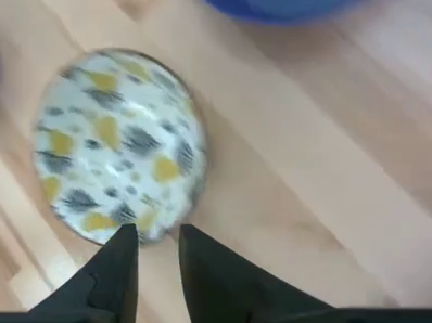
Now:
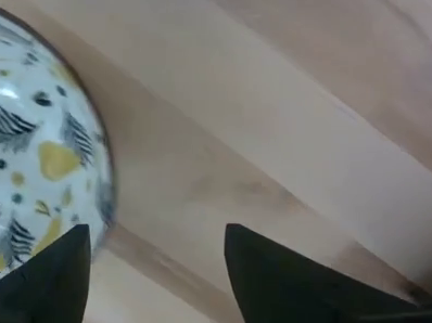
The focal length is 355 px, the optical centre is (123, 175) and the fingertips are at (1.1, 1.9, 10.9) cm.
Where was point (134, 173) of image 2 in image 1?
[220, 194]
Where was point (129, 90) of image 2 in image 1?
[231, 133]
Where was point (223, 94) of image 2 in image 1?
[294, 150]
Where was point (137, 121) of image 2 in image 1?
[232, 156]
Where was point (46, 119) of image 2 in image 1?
[167, 141]
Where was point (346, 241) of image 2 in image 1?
[375, 285]
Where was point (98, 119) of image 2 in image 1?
[206, 145]
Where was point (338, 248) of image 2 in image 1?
[367, 290]
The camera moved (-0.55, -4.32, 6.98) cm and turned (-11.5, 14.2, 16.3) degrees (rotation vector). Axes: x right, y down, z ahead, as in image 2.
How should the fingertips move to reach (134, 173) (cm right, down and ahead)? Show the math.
Match in image 1: (220, 194)
Lens distortion: small
With the camera's turn undone = (220, 194) rotated by (11.5, -14.2, -16.3) degrees = (123, 108)
Disparity in y = 108 − 173 = -65 px
Pixels from centre = 108 − 175 = -67 px
Depth = (focal length × move down − pixels from centre × move ahead) ÷ disparity = (355 × (-4.32) − (-67) × 6.98) ÷ (-65) = (-1533.6 − (-467.66)) ÷ (-65) = -1065.94 ÷ (-65) = 16.4 cm
Right of the camera = (x − centre x) × depth ÷ focal length = (134 − 123) × 16.4 ÷ 355 = 0.5 cm
Down from the camera = (y − centre y) × depth ÷ focal length = (173 − 175) × 16.4 ÷ 355 = -0.1 cm
From the fingertips = (right, down, depth) − fingertips = (0.5, -0.1, 16.4) − (1.1, 1.9, 10.9) = (-0.6, -2.0, 5.5) cm
Would the fingertips close on that exact spot? no
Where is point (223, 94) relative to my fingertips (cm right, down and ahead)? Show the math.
Match in image 1: (294, 150)
Lens distortion: small
With the camera's turn undone = (294, 150) rotated by (11.5, -14.2, -16.3) degrees = (178, 48)
Disparity in y = 48 − 94 = -46 px
Pixels from centre = 48 − 175 = -127 px
Depth = (focal length × move down − pixels from centre × move ahead) ÷ disparity = (355 × (-4.32) − (-127) × 6.98) ÷ (-46) = (-1533.6 − (-886.46)) ÷ (-46) = -647.14 ÷ (-46) = 14.1 cm
Right of the camera = (x − centre x) × depth ÷ focal length = (223 − 123) × 14.1 ÷ 355 = 4.0 cm
Down from the camera = (y − centre y) × depth ÷ focal length = (94 − 175) × 14.1 ÷ 355 = -3.2 cm
From the fingertips = (right, down, depth) − fingertips = (4.0, -3.2, 14.1) − (1.1, 1.9, 10.9) = (2.9, -5.1, 3.2) cm
Would the fingertips close on that exact spot? no
